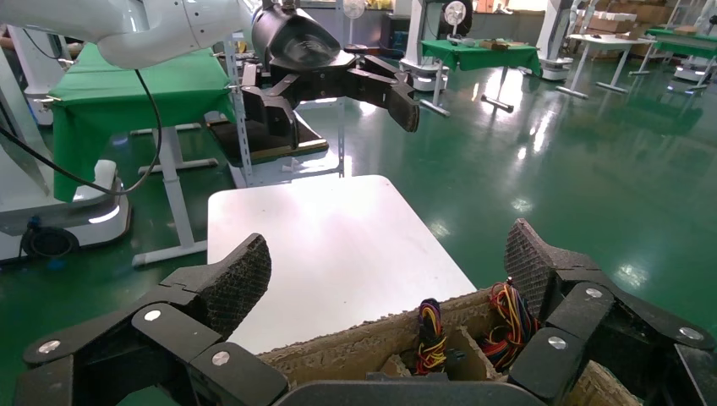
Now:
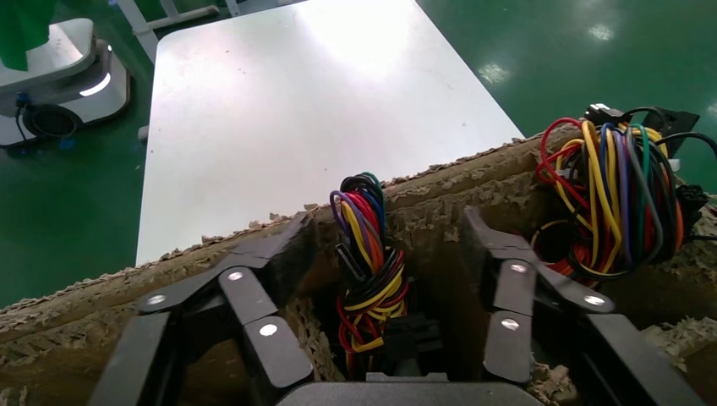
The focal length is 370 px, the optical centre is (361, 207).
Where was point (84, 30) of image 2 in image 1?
[107, 170]
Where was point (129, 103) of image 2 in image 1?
[127, 232]
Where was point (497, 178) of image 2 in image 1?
[475, 304]
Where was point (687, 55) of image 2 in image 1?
[581, 232]
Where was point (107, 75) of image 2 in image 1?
[117, 207]
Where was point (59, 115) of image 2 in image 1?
[60, 237]
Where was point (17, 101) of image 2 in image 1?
[29, 223]
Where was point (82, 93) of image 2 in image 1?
[90, 220]
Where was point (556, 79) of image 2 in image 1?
[491, 242]
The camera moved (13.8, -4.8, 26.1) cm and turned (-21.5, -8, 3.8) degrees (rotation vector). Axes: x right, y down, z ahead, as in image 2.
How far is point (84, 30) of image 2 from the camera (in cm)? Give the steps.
In image 1: (107, 170)
Lens distortion: small
Without the rotation = (107, 170) rotated by (21.5, 8, -3.8) degrees = (150, 44)
Parallax in x = 150 - 84 = 66 px
Pixels from centre = 150 - 361 = -211 px
Depth = (focal length × move right - pixels from centre × move ahead) / parallax = (370 × 13.8 - (-211) × 26.1) / 66 = (5106 - (-5507.1)) / 66 = 10613.1 / 66 = 160.8 cm
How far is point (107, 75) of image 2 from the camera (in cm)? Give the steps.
In image 1: (117, 207)
Lens distortion: small
Without the rotation = (117, 207) rotated by (21.5, 8, -3.8) degrees = (169, 82)
Parallax in x = 169 - 107 = 62 px
Pixels from centre = 169 - 361 = -192 px
Depth = (focal length × move right - pixels from centre × move ahead) / parallax = (370 × 13.8 - (-192) × 26.1) / 62 = (5106 - (-5011.2)) / 62 = 10117.2 / 62 = 163.2 cm
